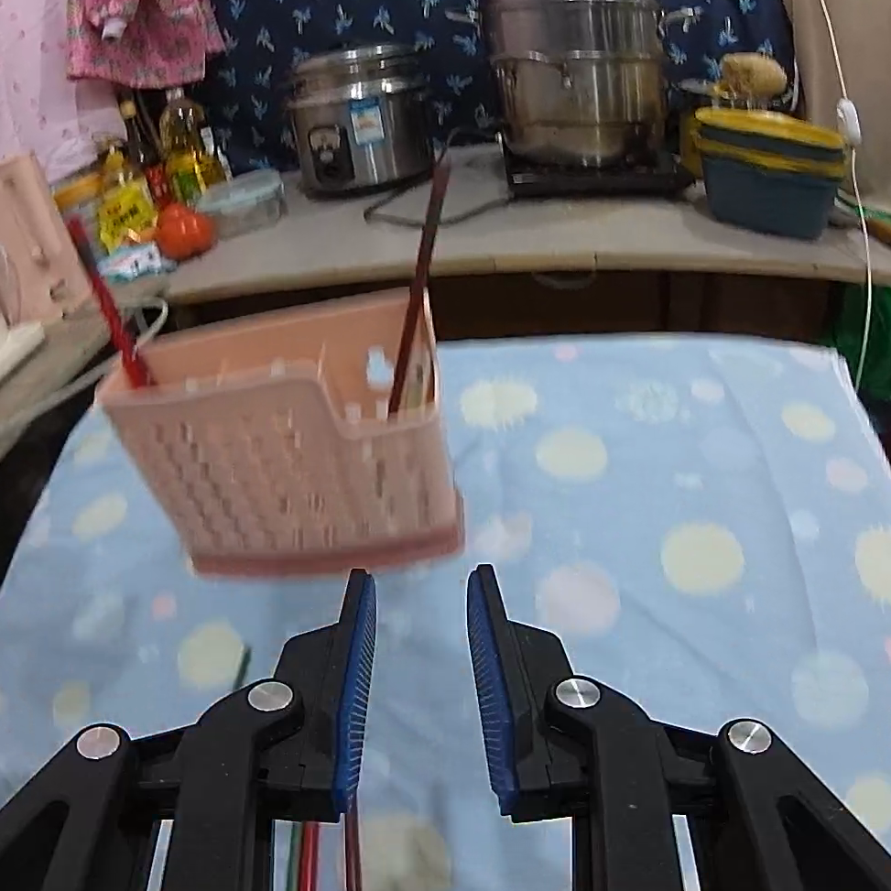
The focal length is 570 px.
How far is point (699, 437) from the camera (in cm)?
37.7
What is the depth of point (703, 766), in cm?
6.5
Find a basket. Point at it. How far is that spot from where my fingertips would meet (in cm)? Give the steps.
Where the fingertips would meet: pixel (424, 604), depth ≈ 12.9 cm
Basket: pixel (266, 446), depth ≈ 28.1 cm
Forward = object depth - fingertip depth = 28.1 - 12.9 = 15.2 cm
Right of the fingertips ≈ -7.9 cm
Down from the fingertips ≈ -3.7 cm
Straight-line distance = sqrt(forward^2 + right^2 + down^2) = sqrt(15.2^2 + (-7.9)^2 + (-3.7)^2) = 17.5 cm
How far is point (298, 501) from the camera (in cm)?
30.6
